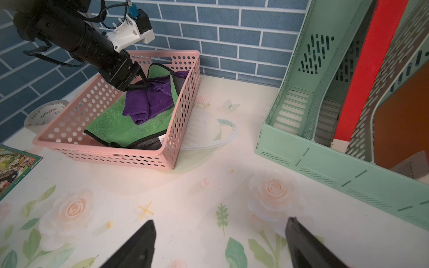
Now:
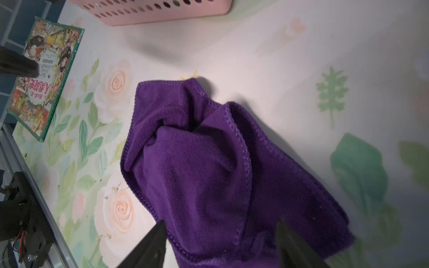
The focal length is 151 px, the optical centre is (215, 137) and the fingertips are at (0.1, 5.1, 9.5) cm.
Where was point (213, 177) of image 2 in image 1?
out of view
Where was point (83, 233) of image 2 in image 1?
out of view
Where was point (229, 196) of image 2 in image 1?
out of view
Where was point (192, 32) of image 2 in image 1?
[148, 177]
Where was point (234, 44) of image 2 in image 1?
[175, 187]
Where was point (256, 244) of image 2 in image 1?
out of view
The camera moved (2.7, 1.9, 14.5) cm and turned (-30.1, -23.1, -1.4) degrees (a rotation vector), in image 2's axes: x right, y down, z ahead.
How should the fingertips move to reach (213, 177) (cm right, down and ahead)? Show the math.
In image 1: out of view, so can't triangulate
Estimated depth ≈ 12.4 cm
Right of the camera ≈ -0.2 cm
Down from the camera ≈ 3.0 cm
From the fingertips = (right, down, depth) − fingertips = (-0.2, 3.0, 12.4) − (0.1, 5.1, 9.5) = (-0.3, -2.1, 2.9) cm
Between the fingers? no
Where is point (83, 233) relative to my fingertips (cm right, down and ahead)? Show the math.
In image 1: out of view, so can't triangulate
Estimated depth ≈ 21.9 cm
Right of the camera ≈ -19.4 cm
Down from the camera ≈ 13.0 cm
From the fingertips = (right, down, depth) − fingertips = (-19.4, 13.0, 21.9) − (0.1, 5.1, 9.5) = (-19.5, 7.9, 12.4) cm
Between the fingers? no
